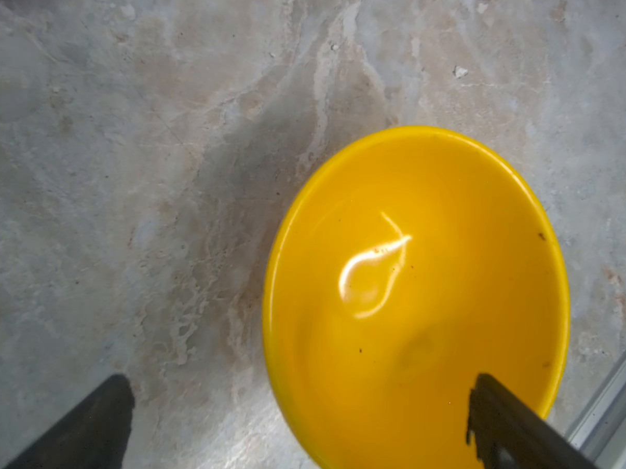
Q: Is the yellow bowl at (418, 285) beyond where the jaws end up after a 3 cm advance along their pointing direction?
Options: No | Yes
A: Yes
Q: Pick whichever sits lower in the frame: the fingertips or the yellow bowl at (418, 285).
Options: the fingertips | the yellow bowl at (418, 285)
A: the fingertips
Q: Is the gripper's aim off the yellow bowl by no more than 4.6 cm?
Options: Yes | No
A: No
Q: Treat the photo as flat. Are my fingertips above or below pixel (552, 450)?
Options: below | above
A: above
